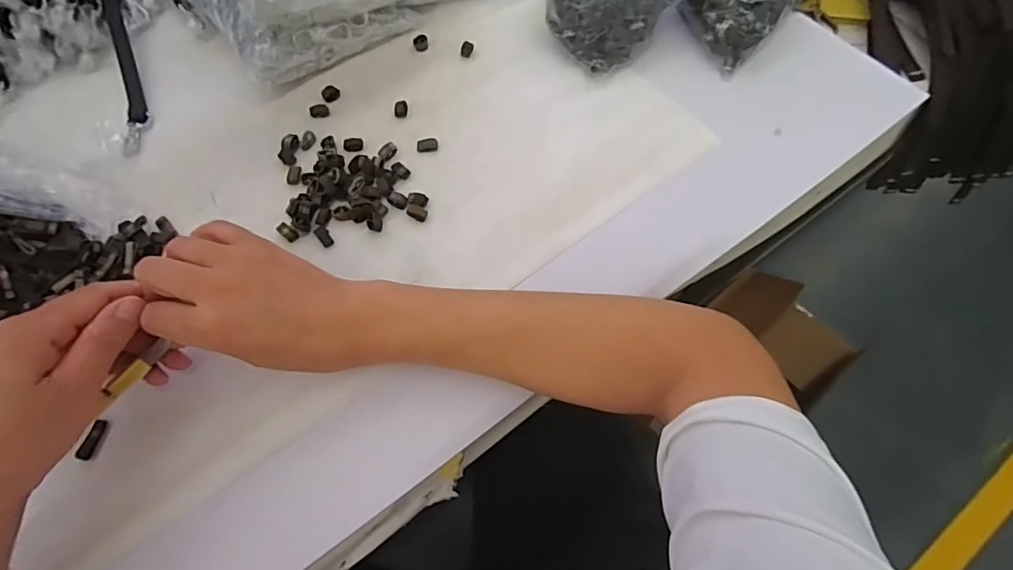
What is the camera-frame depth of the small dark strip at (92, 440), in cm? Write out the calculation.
Edge pixels: (106, 420), (80, 460)
Real span across the view ≈ 3.5 cm
Span in the image = √((106 − 80)² + (460 − 420)²) = 48 px
Focal length ≈ 500 px
Depth = focal length × real span ÷ span in the image = 500 × 3.5 ÷ 48 = 36.5 cm
